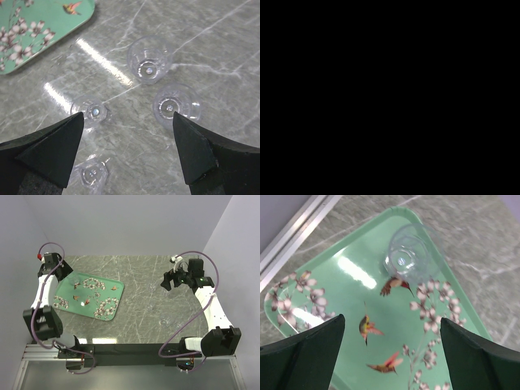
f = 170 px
(1) Follow the gripper's pointing line: does it get within 3 cm of the tray near (373, 243)?
Solution: no
(2) Report the depth value at the tray near (373, 243). (Unit: centimetres) Roughly is fine. Answer in a sentence.
Solution: It's roughly 31 cm from the lens.
